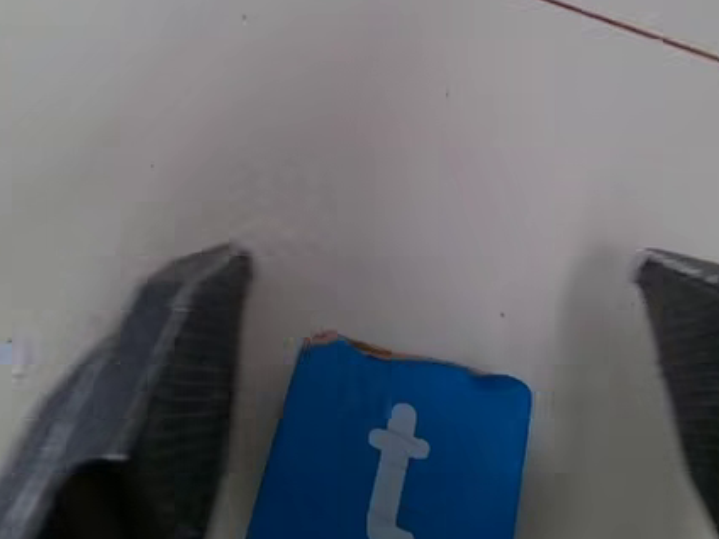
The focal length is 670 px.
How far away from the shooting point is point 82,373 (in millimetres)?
66

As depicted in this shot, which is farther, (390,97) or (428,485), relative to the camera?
(390,97)

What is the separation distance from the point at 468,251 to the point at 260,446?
0.05 meters

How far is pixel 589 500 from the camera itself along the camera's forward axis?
9.7cm

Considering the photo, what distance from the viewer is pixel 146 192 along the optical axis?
10.7 centimetres

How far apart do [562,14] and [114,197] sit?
0.10m

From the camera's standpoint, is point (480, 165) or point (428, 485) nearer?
point (428, 485)

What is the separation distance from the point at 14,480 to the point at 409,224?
7.2 cm

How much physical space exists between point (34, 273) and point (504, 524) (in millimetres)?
75

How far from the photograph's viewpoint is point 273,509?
0.08 m

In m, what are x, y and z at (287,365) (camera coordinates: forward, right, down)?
(0.102, -0.011, 0.014)

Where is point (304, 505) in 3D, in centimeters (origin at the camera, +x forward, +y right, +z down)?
(8.4, -0.7, 2.9)

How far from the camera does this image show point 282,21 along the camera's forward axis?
0.13 meters

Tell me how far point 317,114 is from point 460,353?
0.05 meters

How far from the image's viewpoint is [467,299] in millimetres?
109

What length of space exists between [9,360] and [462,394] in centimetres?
6.4

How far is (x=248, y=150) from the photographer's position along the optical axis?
114 millimetres

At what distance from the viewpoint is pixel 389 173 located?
0.12 meters

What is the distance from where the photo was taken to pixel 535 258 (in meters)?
0.11

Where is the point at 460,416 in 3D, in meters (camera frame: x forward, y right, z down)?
(0.090, 0.013, 0.019)
